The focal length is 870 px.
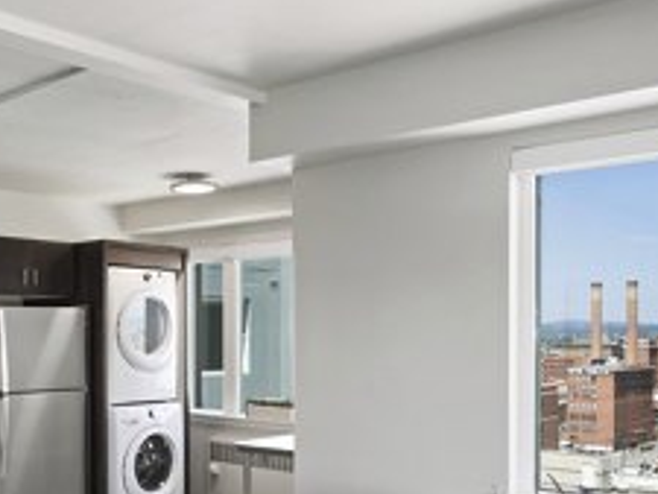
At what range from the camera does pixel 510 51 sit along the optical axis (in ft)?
10.8

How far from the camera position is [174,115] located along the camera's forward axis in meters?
4.32

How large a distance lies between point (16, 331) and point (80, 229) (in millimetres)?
1761

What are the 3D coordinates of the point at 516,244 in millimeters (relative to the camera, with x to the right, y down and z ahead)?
(678, 9, 3599)

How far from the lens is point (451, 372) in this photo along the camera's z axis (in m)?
3.62

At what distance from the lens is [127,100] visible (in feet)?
13.2

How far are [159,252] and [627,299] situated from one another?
3.45 metres

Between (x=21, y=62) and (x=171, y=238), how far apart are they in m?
3.88

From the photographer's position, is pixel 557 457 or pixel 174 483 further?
pixel 174 483

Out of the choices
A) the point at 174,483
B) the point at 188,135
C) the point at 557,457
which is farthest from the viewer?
the point at 174,483

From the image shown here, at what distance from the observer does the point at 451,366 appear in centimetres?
363

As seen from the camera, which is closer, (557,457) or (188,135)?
(557,457)

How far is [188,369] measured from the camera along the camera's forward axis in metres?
6.89

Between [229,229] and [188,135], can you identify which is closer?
[188,135]

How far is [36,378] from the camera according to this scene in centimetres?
529

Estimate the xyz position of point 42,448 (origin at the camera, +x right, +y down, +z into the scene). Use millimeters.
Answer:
(-1824, 1281, 5260)

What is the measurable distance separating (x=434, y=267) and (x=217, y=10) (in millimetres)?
1391

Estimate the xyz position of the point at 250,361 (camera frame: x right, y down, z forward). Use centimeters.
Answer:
(-63, 90, 686)

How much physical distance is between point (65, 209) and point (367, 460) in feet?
12.8

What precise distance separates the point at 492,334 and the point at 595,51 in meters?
1.05

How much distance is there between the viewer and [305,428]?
3954 mm

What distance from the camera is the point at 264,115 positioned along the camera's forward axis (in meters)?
3.84

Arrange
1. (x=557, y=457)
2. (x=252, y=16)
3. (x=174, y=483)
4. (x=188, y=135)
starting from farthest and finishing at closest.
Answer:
(x=174, y=483), (x=188, y=135), (x=557, y=457), (x=252, y=16)
